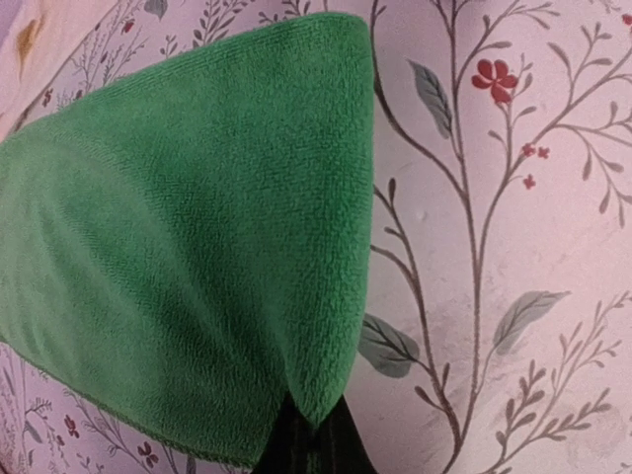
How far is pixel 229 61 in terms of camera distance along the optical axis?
10.8 cm

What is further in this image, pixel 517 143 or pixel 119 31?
pixel 119 31

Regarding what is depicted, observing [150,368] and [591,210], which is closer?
[591,210]

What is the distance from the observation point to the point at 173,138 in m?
0.114

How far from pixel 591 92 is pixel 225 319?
0.138 metres

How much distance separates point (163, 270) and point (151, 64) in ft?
0.348

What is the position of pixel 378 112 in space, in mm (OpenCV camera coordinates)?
(20, -38, 100)

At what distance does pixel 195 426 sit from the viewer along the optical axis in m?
0.104

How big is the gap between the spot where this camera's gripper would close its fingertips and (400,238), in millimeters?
56

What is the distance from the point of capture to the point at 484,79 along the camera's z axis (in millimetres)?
89

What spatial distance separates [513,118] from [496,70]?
0.056 feet

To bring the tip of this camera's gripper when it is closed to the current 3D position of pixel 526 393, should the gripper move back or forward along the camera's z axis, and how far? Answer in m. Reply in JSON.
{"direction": "back", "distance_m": 0.017}

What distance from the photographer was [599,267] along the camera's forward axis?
0.073 metres

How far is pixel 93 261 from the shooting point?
127 millimetres

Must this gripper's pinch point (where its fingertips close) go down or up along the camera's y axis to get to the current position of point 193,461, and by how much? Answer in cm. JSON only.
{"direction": "down", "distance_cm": 4.6}

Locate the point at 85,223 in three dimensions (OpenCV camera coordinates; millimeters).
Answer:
(-106, -4, 132)

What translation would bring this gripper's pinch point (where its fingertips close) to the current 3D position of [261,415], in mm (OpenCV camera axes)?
(-17, 5, 0)

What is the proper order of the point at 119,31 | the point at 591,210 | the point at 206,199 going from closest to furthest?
1. the point at 591,210
2. the point at 206,199
3. the point at 119,31

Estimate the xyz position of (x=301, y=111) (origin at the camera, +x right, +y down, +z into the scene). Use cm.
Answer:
(-0.3, -3.5, 9.4)

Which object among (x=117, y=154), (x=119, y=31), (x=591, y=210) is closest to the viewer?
(x=591, y=210)

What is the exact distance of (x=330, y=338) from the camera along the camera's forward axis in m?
0.082

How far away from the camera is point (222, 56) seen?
0.109 meters

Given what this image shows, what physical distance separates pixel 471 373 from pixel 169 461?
0.133 metres

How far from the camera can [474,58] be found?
0.295 feet

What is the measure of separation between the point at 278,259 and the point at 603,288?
0.096 m

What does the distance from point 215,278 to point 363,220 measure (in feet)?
0.160
